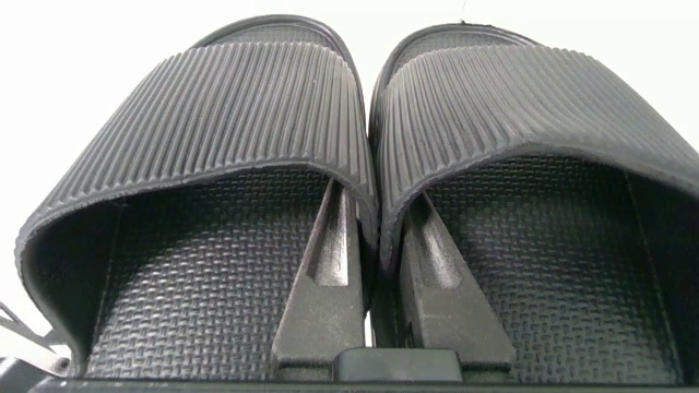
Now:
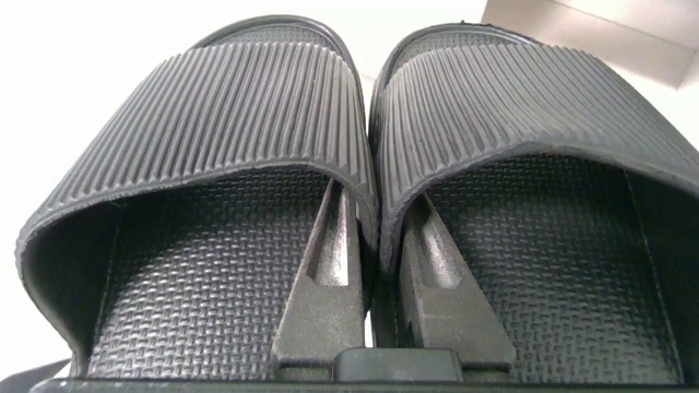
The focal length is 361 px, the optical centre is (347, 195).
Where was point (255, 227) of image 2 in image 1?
moved
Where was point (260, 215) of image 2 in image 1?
moved
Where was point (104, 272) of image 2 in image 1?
on the gripper
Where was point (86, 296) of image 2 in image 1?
on the gripper
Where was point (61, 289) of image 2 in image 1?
on the gripper
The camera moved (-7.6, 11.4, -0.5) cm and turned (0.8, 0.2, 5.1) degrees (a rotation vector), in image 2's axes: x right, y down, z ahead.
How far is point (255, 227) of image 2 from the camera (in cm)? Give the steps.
Match in image 1: it moved, so can't triangulate
Depth by eye ≈ 11.0 cm
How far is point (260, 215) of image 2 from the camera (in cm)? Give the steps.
Match in image 1: it moved, so can't triangulate
Depth by eye ≈ 11.4 cm
